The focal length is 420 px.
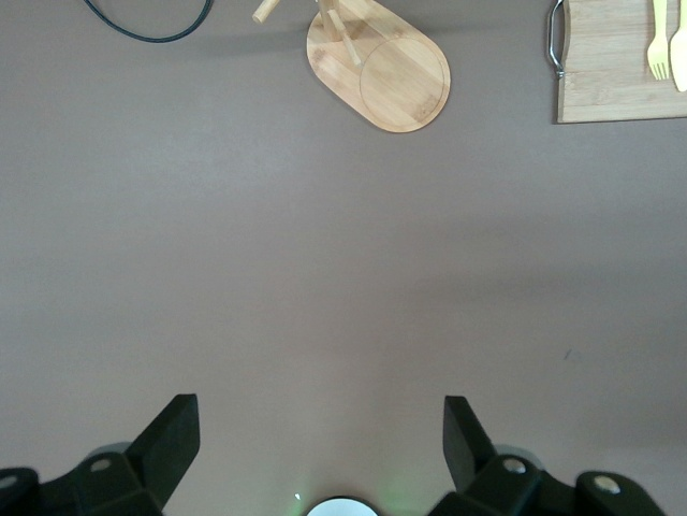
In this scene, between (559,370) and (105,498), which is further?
(559,370)

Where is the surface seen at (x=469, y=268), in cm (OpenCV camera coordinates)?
(19.1, 0.9, 64.7)

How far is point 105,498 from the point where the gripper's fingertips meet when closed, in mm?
84

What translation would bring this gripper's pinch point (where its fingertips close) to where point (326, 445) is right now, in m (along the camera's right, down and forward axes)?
(-0.024, 0.252, 0.548)

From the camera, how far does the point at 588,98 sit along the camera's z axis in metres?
0.58

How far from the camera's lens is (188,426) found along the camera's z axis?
0.472 feet

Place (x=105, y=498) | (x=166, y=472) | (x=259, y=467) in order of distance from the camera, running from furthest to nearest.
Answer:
(x=259, y=467), (x=166, y=472), (x=105, y=498)

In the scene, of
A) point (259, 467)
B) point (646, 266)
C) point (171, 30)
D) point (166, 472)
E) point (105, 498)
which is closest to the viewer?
point (105, 498)

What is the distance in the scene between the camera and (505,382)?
681 millimetres

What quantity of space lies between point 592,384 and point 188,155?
0.74 m

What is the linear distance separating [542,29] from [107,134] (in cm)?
65.3

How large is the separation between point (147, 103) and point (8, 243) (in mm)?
325

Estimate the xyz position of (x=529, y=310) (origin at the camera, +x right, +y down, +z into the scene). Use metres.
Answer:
(0.289, 0.075, 0.656)

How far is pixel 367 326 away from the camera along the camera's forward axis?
2.198 feet

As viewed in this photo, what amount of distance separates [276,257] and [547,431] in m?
0.54

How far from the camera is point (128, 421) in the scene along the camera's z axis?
28.22 inches

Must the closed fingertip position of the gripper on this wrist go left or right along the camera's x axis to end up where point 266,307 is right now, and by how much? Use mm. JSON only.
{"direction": "left", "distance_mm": 119}

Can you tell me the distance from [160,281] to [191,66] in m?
0.33

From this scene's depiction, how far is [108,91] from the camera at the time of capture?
61.5cm

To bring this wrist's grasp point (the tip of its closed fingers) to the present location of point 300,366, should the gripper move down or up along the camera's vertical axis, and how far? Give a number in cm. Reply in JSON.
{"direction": "down", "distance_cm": 10.8}

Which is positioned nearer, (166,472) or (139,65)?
(166,472)

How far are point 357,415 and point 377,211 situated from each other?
1.125ft

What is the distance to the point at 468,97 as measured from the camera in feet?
1.97

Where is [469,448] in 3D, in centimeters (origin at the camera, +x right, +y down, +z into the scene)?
(3.4, 5.2, 11.6)

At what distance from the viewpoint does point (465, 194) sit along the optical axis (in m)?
0.63

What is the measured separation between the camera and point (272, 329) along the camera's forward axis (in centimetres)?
67.6

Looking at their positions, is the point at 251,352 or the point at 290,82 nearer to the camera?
the point at 290,82
